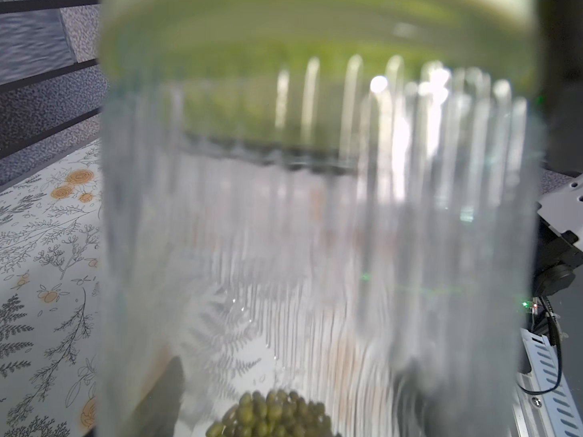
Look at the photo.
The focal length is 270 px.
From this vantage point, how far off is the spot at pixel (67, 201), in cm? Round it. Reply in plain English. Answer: Relative to the camera, the spot at pixel (67, 201) sits at a depth of 42 centimeters.
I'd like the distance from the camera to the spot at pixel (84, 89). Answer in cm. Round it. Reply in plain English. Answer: The camera is separated from the spot at pixel (84, 89) by 53 centimeters.
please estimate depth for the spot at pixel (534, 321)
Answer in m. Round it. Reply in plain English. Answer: From where the picture was taken, the spot at pixel (534, 321) is about 0.37 meters away.
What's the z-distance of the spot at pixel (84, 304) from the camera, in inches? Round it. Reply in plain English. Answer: Seen from the camera, the spot at pixel (84, 304) lies at a depth of 12 inches.
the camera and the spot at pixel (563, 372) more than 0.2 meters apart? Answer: Yes.
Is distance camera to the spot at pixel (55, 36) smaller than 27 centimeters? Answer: No.
